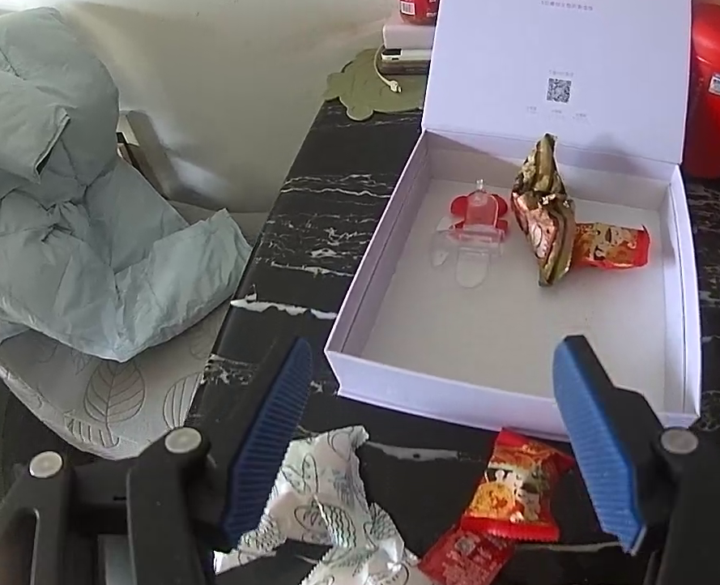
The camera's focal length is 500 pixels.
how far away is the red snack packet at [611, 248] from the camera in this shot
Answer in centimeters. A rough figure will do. Roughly 34 centimeters
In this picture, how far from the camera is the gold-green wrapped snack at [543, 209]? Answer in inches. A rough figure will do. Roughly 13 inches
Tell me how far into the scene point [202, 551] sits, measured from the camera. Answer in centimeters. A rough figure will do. Roughly 7 centimeters
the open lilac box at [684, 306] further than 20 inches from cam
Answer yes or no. No
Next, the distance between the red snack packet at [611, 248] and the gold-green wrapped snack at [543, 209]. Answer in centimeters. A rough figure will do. Roughly 7 centimeters
